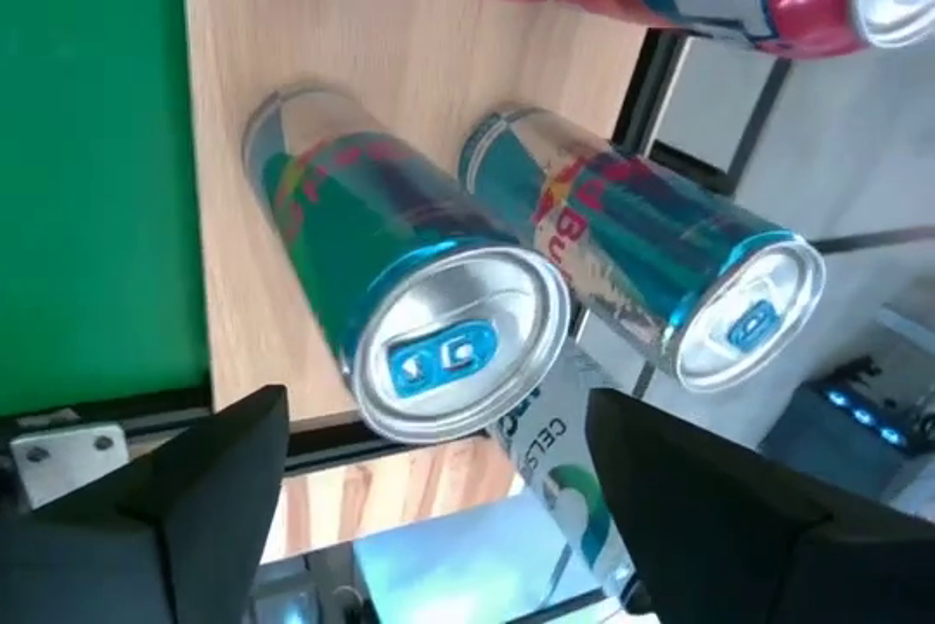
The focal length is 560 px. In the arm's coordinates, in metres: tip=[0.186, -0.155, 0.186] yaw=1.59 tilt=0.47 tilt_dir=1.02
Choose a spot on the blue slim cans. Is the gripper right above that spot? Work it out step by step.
Blue slim cans: pixel (423, 321)
Spot straight below the gripper: (416, 371)
Offset right in the image ≈ 0.002 m
Offset up in the image ≈ 0.012 m
Image right, in the arm's axes = (cos(yaw), sin(yaw)) = (cos(1.59), sin(1.59)) = (-0.019, 1.000)
Image up, in the arm's axes = (-sin(yaw), cos(yaw)) = (-1.000, -0.019)
Move = offset right · image right + offset up · image up = 0.002 · (-0.019, 1.000) + 0.012 · (-1.000, -0.019) = (-0.012, 0.002) m
Target = tip + move = (0.186, -0.155) + (-0.012, 0.002) = (0.174, -0.153) m
Length of the move = √((-0.012)² + 0.002²) = 0.012 m
Lined up (within 0.02 m)? 0.012 < 0.02, so yes
